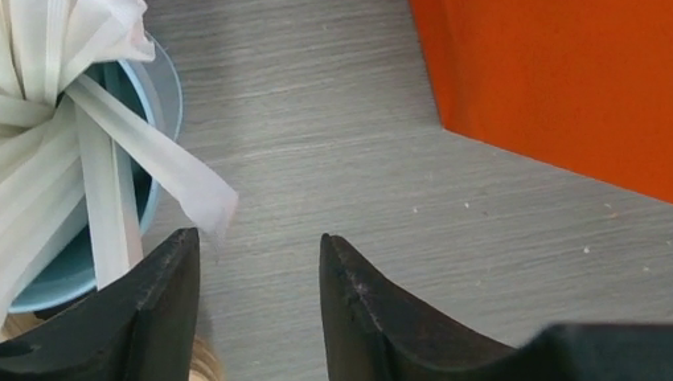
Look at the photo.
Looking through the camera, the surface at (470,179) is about 379 millimetres away.
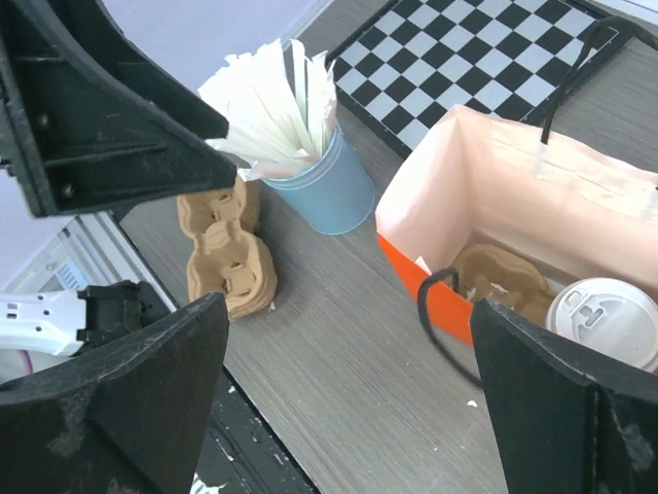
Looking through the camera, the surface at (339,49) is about 693 millimetres away.
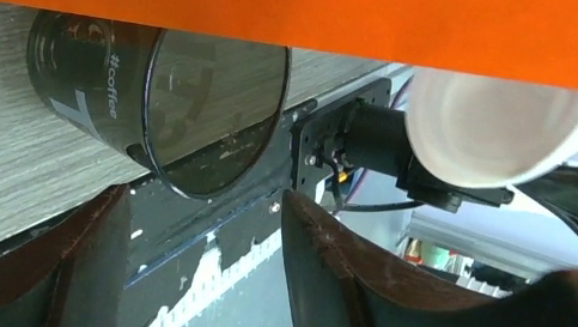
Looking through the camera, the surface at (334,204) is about 560 millimetres away.
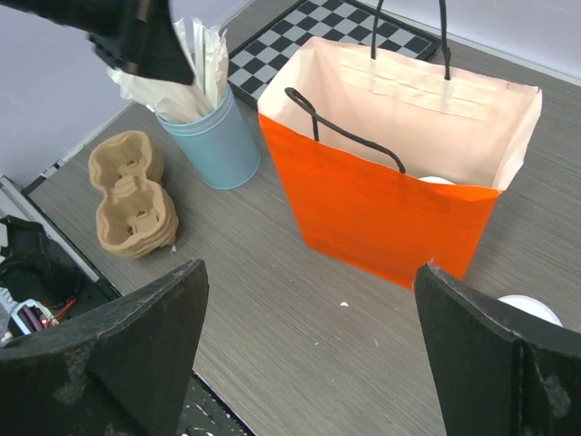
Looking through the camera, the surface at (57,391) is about 66 millimetres away.
